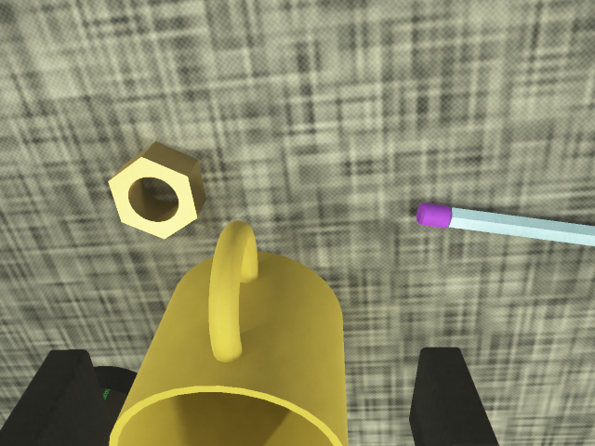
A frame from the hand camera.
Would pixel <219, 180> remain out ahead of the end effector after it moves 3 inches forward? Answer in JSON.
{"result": true}
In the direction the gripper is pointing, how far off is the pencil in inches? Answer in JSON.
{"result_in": 3.8}
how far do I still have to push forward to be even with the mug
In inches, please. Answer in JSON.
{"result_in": 1.7}
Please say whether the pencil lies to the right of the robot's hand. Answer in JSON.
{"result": true}
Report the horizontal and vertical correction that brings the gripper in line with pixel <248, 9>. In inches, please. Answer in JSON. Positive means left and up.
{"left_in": 0.4, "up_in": 2.5}
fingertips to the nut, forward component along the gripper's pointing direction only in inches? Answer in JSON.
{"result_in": 4.1}
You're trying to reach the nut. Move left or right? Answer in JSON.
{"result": "left"}
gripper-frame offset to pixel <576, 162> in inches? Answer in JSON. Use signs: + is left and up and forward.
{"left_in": -4.7, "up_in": 0.3, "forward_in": 4.1}
